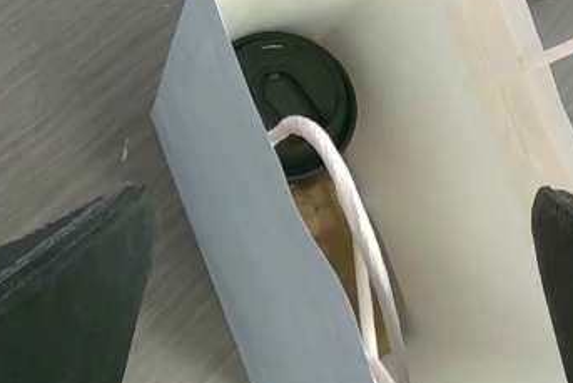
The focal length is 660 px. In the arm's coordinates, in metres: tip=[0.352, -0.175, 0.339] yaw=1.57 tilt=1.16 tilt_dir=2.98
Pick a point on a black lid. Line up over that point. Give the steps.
Black lid: at (294, 79)
Where the gripper would land: (181, 256)
Error right in the image ≈ 0.041 m
Error up in the image ≈ 0.091 m
Image right, in the arm's axes = (cos(yaw), sin(yaw)) = (cos(1.57), sin(1.57)) = (0.001, 1.000)
Image up, in the arm's axes = (-sin(yaw), cos(yaw)) = (-1.000, 0.001)
Move = error right × image right + error up × image up = 0.041 × (0.001, 1.000) + 0.091 × (-1.000, 0.001) = (-0.091, 0.041) m
Goal = tip + move = (0.352, -0.175) + (-0.091, 0.041) = (0.261, -0.134) m
Distance to move = √((-0.091)² + 0.041²) = 0.100 m
Lined up to begin with (within 0.02 m)? 0.100 ≥ 0.02, so no
